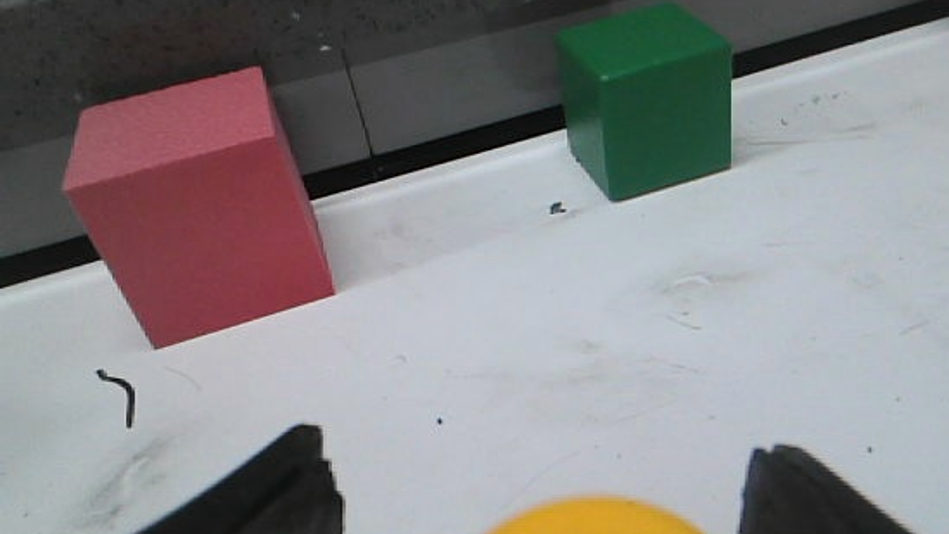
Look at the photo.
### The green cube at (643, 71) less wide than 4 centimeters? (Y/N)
N

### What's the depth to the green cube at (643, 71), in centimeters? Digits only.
28.1

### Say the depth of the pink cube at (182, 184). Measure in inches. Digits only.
9.7

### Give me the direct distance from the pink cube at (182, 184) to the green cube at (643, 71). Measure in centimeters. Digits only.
14.7

